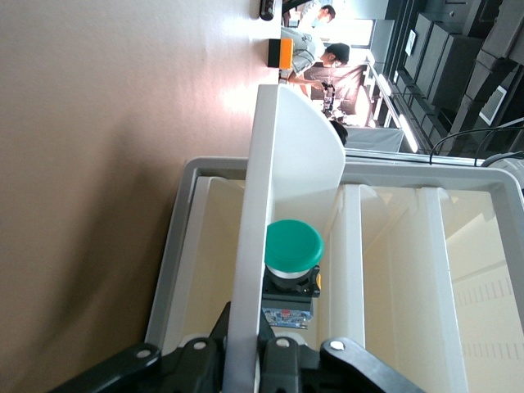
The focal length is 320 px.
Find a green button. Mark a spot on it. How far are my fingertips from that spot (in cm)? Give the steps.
Where the fingertips would meet: at (244, 320), depth ≈ 16.4 cm
Green button: at (293, 243), depth ≈ 18.3 cm
Forward = object depth - fingertip depth = 18.3 - 16.4 = 1.9 cm
Right of the fingertips ≈ 2.7 cm
Down from the fingertips ≈ -3.7 cm
Distance = sqrt(forward^2 + right^2 + down^2) = sqrt(1.9^2 + 2.7^2 + (-3.7)^2) = 5.0 cm
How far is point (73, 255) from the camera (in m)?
0.149
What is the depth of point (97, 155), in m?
0.161
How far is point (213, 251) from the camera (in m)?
0.276
